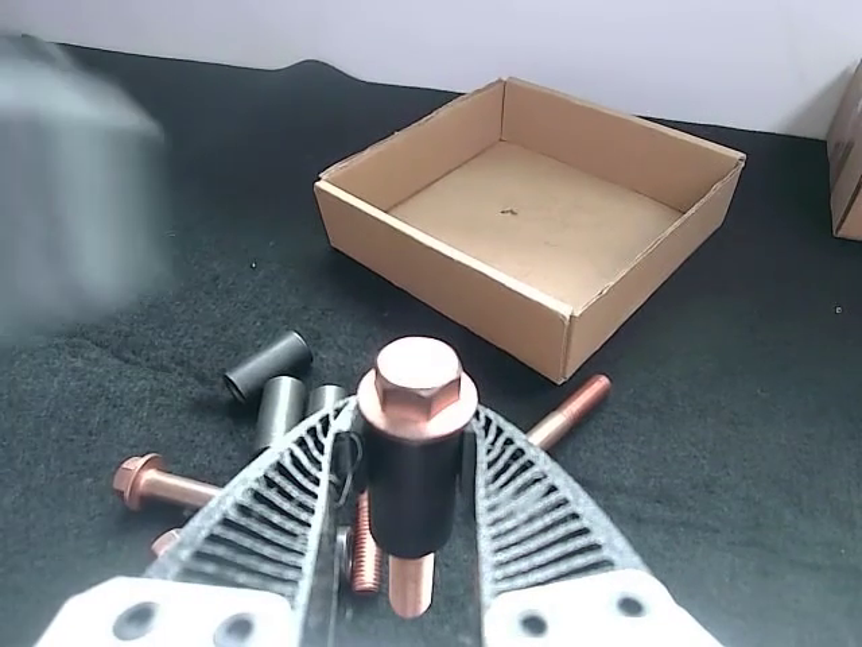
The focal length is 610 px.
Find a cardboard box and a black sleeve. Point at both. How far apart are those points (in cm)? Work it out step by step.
Cardboard box: at (445, 276), depth: about 26.9 cm
Black sleeve: at (411, 492), depth: about 12.2 cm
Gap in the image plane: about 5.5 cm
Depth gap = 26.9 - 12.2 = 14.7 cm
Total distance = sqrt(gap in the image plane^2 + depth gap^2) = sqrt(5.5^2 + 14.7^2) = 15.7 cm
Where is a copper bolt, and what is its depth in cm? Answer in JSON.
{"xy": [411, 379], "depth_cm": 11.1}
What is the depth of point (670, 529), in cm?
21.2
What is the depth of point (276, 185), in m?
0.386
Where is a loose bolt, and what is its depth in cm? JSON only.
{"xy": [163, 480], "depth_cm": 21.8}
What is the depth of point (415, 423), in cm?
11.3
